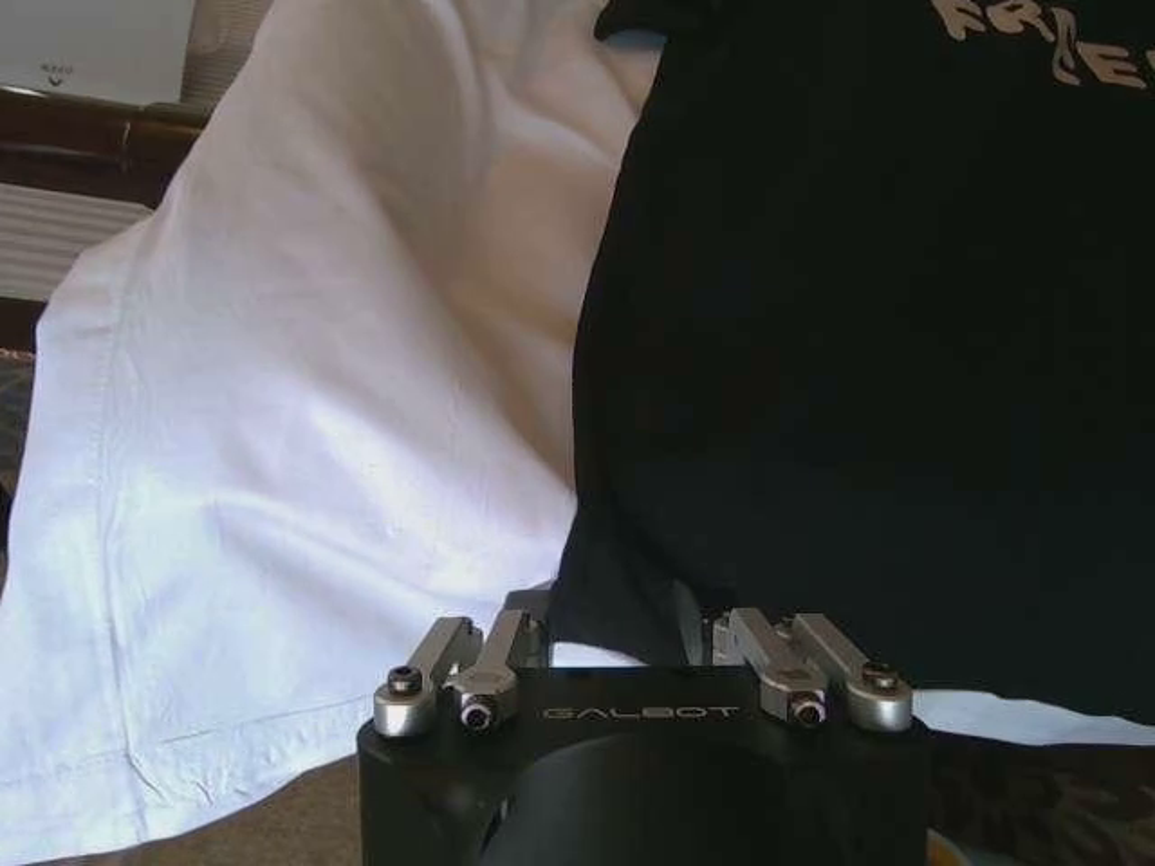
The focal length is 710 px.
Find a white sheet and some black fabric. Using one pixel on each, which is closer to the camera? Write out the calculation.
White sheet: pixel (298, 442), depth ≈ 22.8 cm
Black fabric: pixel (863, 359), depth ≈ 29.4 cm
Compare the depths: 22.8 < 29.4
Closer to the camera: white sheet
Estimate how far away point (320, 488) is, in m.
0.23
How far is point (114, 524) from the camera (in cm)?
23.5
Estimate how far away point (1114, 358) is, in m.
0.31
